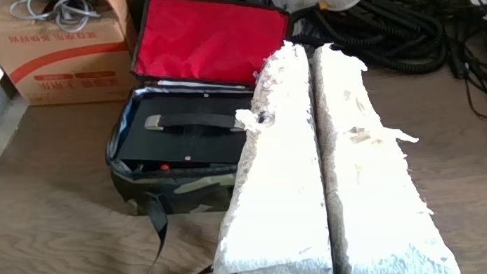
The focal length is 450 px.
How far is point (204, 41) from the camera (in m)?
0.893
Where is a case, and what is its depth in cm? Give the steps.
Location: (207, 40)
Opposite edges: (165, 209), (221, 0)
Apparent span = √((221 − 165)² + (209 − 0)²) = 216 px
Actual span ≈ 41.4 cm
Depth = focal length × actual span ÷ apparent span = 450 × 41.4 ÷ 216 = 86.2 cm
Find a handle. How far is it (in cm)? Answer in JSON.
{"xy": [157, 123], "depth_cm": 81.3}
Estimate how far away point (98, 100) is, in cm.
107.6
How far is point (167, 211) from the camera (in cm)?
79.1
